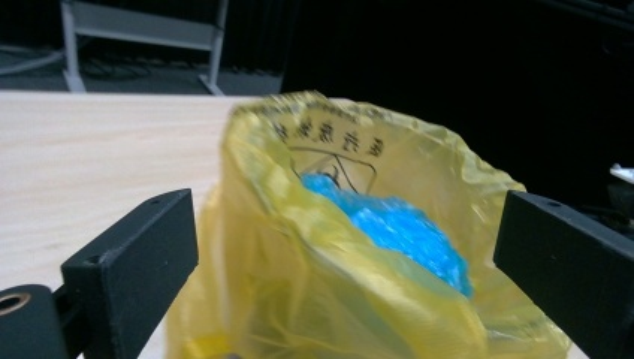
the spot at (154, 163) depth value (mm): 368
bag (x, y): (314, 253)
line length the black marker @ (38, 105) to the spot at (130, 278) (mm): Not in view.
